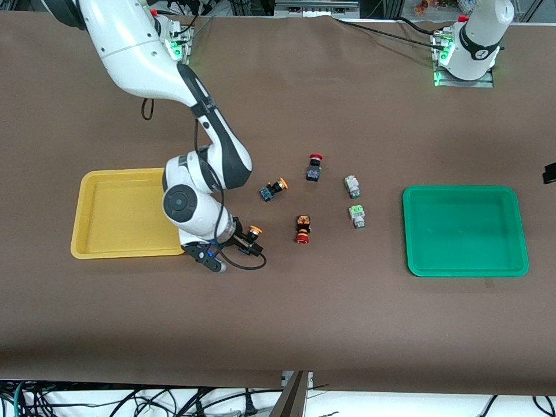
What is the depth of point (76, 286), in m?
1.034
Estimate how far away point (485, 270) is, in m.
1.033
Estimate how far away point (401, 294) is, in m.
1.029
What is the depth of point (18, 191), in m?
1.129
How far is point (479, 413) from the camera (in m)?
0.940
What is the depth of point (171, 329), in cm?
100.0
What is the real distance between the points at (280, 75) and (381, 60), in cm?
34.4
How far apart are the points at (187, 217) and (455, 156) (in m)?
0.840
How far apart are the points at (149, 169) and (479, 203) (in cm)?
98.2
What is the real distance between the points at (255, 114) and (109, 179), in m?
0.484
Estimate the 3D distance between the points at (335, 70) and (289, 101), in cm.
19.2
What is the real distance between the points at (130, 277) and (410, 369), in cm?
78.9
